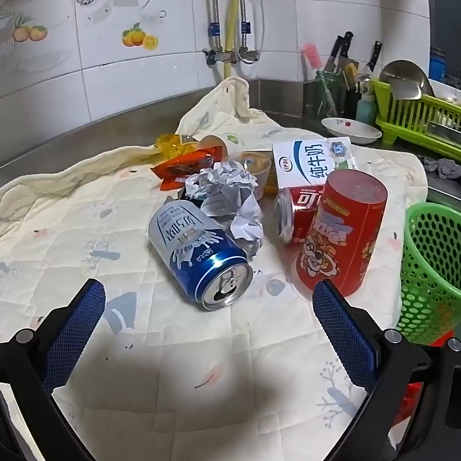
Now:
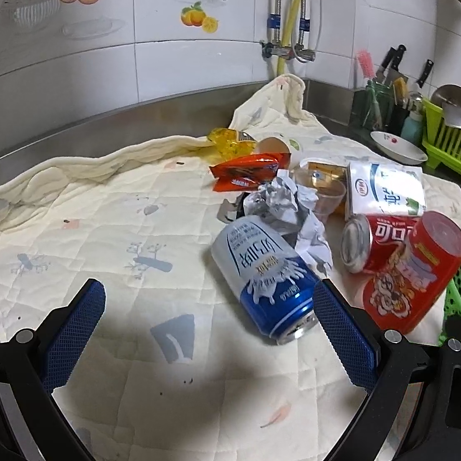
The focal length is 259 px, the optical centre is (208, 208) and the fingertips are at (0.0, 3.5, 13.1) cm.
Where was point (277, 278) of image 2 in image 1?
[194, 244]
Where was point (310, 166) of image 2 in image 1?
[243, 155]
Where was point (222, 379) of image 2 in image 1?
[159, 345]
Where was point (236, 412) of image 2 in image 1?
[172, 374]
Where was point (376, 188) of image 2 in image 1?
[301, 162]
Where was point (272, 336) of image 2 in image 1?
[198, 299]
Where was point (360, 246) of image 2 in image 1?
[285, 217]
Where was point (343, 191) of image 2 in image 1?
[270, 171]
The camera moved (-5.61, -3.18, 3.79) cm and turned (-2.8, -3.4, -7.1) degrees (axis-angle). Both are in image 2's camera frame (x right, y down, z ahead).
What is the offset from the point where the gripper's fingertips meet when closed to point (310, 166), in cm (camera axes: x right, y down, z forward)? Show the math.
In image 1: (243, 155)
Lens distortion: too large to triangulate
Depth by eye: about 33.0 cm
Right of the camera: about 13.9 cm
Down from the camera: about -5.7 cm
From the fingertips = (right, down, depth) - fingertips = (13.9, -5.7, 33.0) - (0.0, 3.5, 13.1) = (13.9, -9.2, 19.9) cm
Is that point where the fingertips would close? no
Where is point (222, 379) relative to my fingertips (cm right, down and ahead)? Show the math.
In image 1: (159, 345)
Lens distortion: too large to triangulate
Depth by eye: about 17.2 cm
Right of the camera: about 1.1 cm
Down from the camera: about 13.6 cm
From the fingertips = (right, down, depth) - fingertips = (1.1, 13.6, 17.2) - (0.0, 3.5, 13.1) = (1.1, 10.1, 4.1) cm
Is that point where the fingertips would close? no
